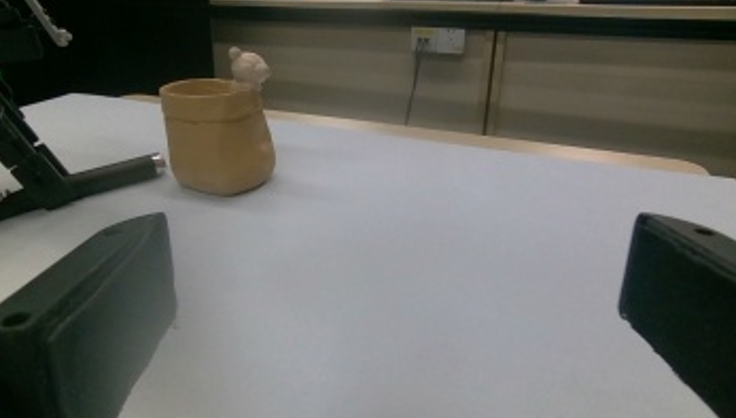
Work out how far the surface at [355, 262] is from the surface at [406, 85]. Give it in m. Answer in a sentence.
The actual distance between the surface at [355, 262] and the surface at [406, 85] is close to 1.358 m.
Is the gap between the camera and the surface at [355, 262] smaller than 0.12 m? Yes or no?
No.
Find the depth of the surface at [554, 187]. Give it in m. Answer in a sentence.
The distance between the camera and the surface at [554, 187] comes out to 0.370 m.
Which of these two is further from the camera: the surface at [690, 202], the surface at [370, 259]? Answer in a sentence.
Of the surface at [690, 202] and the surface at [370, 259], the one with the larger depth is the surface at [690, 202].
I need the depth offset of the surface at [471, 287] relative to the surface at [211, 349], please. Give it in m. Answer in a sentence.
Relative to the camera, the surface at [471, 287] is deeper than the surface at [211, 349] by 0.042 m.
Estimate the camera's range to the surface at [406, 85]. Give it in m. Answer in a sentence.
From the look of it, the surface at [406, 85] is 1.552 m from the camera.
